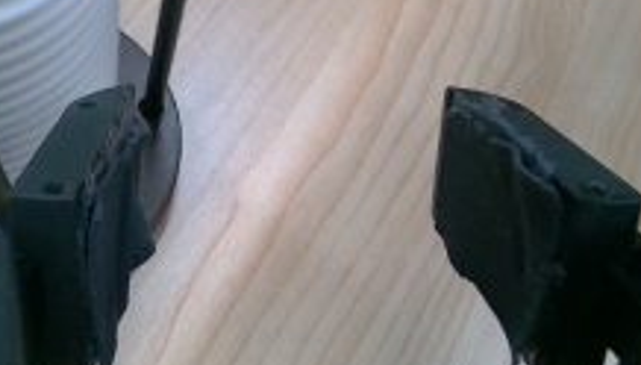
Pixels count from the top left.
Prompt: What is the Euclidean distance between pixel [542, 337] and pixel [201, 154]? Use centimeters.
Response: 15.1 cm

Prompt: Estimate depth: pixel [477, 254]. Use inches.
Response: 4.0 in

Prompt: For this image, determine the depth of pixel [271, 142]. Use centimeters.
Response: 22.7 cm

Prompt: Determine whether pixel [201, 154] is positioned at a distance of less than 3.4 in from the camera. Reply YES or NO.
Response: NO

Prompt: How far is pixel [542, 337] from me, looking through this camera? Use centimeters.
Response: 8.6 cm

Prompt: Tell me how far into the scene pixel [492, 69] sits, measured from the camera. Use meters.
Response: 0.272 m

